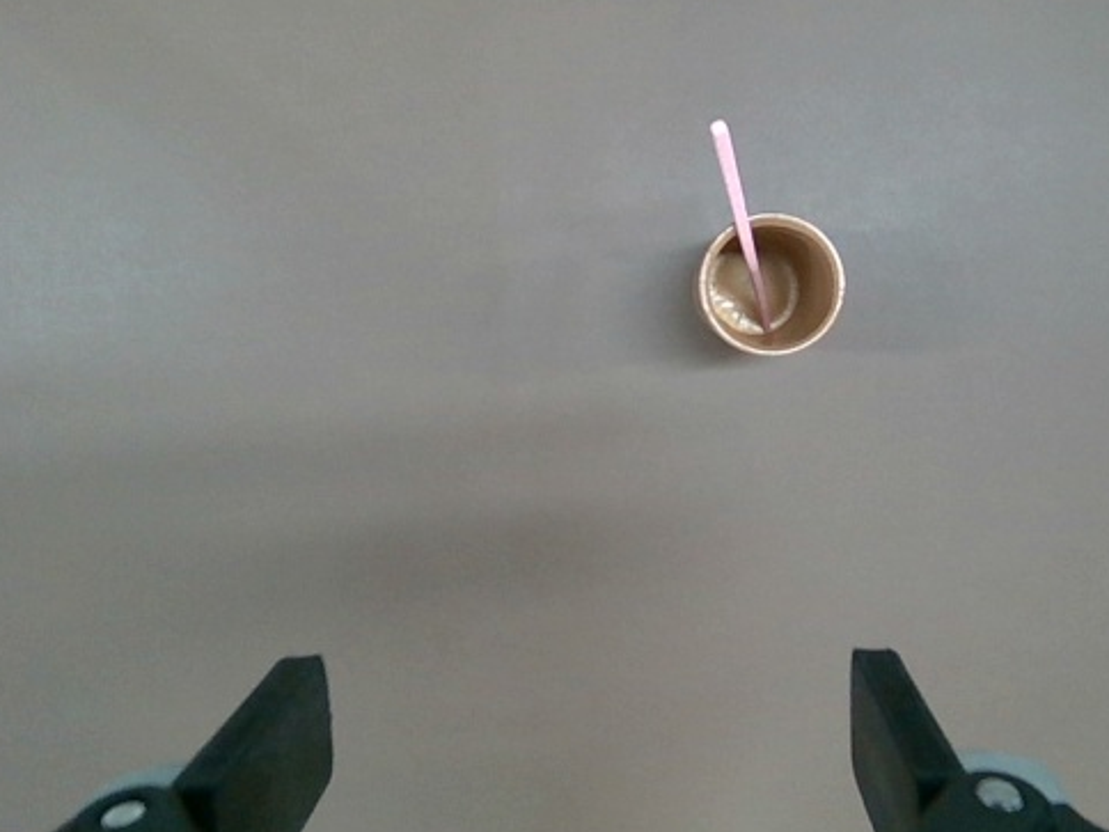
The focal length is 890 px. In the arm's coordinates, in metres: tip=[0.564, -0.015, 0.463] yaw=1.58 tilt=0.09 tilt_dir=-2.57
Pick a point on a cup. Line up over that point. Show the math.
Cup: pixel (798, 260)
Where the gripper would land: (659, 401)
Gap right in the image ≈ 0.093 m
Gap up in the image ≈ 0.097 m
Image right, in the arm's axes = (cos(yaw), sin(yaw)) = (cos(1.58), sin(1.58)) = (-0.009, 1.000)
Image up, in the arm's axes = (-sin(yaw), cos(yaw)) = (-1.000, -0.009)
Move = gap right × image right + gap up × image up = 0.093 × (-0.009, 1.000) + 0.097 × (-1.000, -0.009) = (-0.098, 0.092) m
New position = tip + move = (0.564, -0.015) + (-0.098, 0.092) = (0.466, 0.077) m
Distance to move = √((-0.098)² + 0.092²) = 0.134 m
Lined up before the move (within 0.02 m)? 0.134 ≥ 0.02, so no
